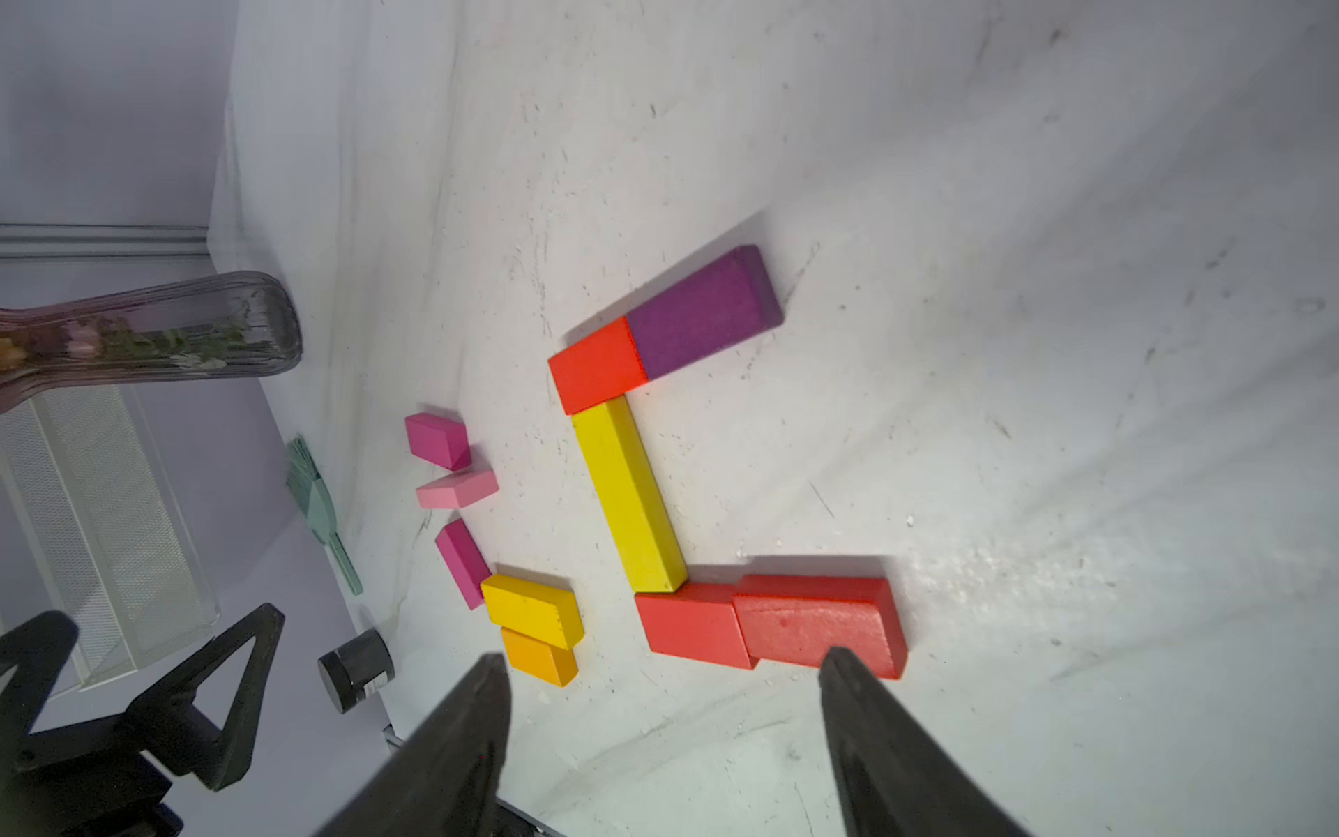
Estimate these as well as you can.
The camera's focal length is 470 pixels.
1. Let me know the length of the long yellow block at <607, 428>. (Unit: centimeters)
8.9 cm
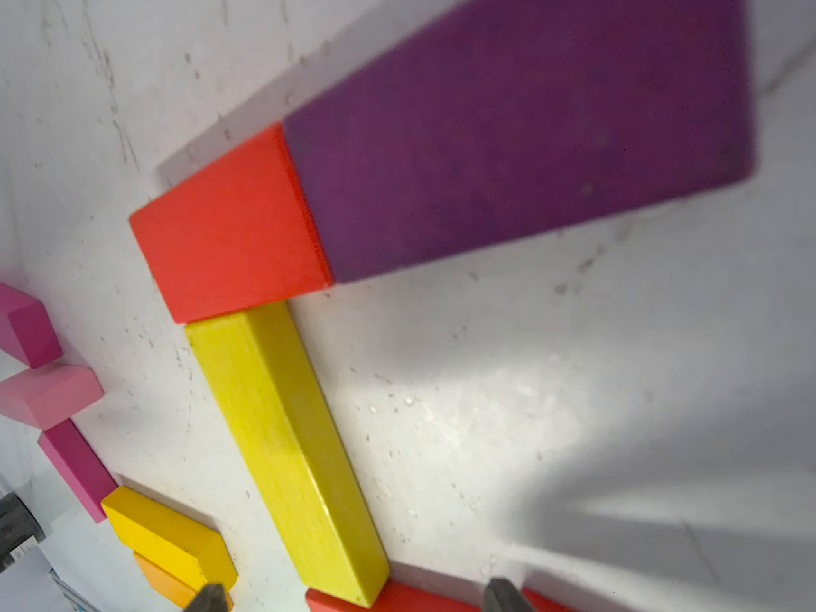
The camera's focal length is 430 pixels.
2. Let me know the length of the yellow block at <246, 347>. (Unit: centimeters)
8.8 cm
